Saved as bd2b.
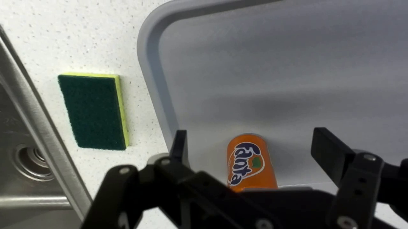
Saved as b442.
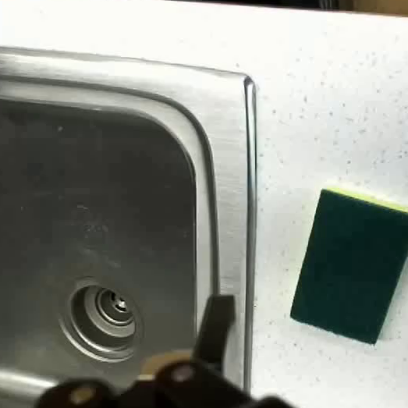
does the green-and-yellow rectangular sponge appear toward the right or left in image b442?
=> right
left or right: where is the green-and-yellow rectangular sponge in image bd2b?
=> left
